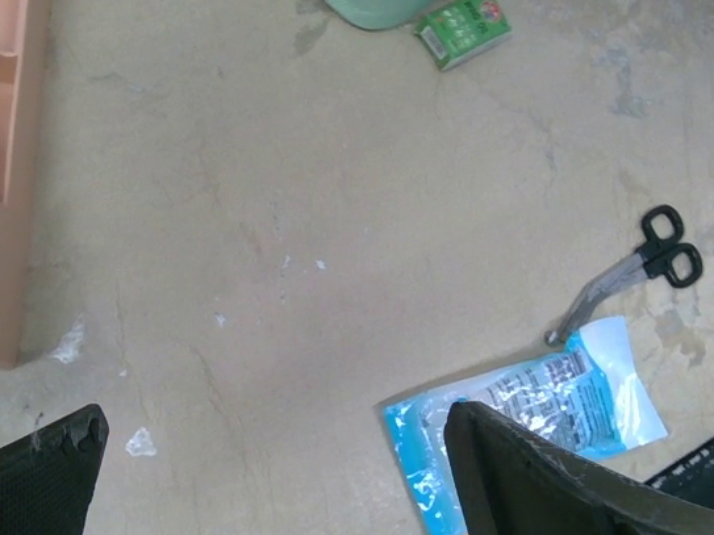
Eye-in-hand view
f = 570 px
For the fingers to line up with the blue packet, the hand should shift 17.2 cm to the right.
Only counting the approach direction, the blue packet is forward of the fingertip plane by 12.7 cm.
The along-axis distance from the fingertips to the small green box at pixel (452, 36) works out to 30.7 cm.
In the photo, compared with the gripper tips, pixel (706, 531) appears lower.
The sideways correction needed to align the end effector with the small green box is 9.8 cm to the right.
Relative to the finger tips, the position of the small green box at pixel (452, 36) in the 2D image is higher.
